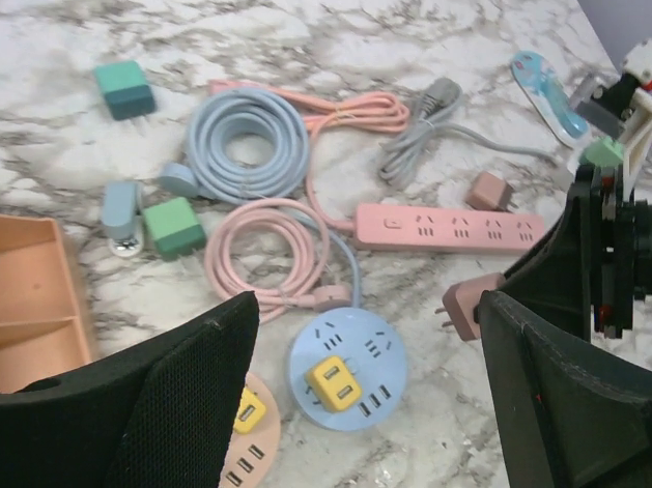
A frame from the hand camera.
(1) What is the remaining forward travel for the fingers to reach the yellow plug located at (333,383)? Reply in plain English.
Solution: Measured along the approach axis, the fingertips are short of the yellow plug located at (333,383) by 5.8cm.
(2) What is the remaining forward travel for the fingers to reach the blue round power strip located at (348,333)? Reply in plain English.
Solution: Measured along the approach axis, the fingertips are short of the blue round power strip by 11.9cm.
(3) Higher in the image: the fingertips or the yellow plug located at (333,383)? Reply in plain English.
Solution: In the image, the fingertips appear higher than the yellow plug located at (333,383).
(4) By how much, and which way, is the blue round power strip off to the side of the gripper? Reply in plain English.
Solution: To line the gripper up with the blue round power strip, it needs to move 3.0cm left.
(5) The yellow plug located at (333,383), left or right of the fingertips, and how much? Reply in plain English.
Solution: Relative to the jaws, the side-to-side position of the yellow plug located at (333,383) is 3.7cm left.
